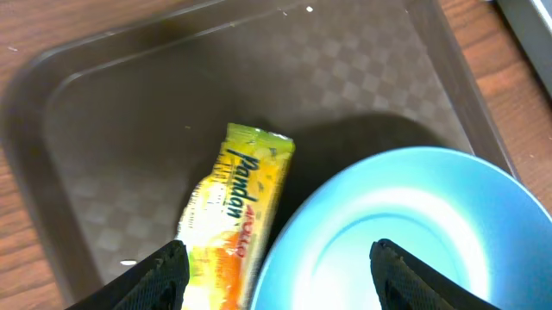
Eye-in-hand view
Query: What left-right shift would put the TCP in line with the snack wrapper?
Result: 3 centimetres left, more or less.
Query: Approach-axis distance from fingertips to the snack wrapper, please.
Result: 6 centimetres ahead.
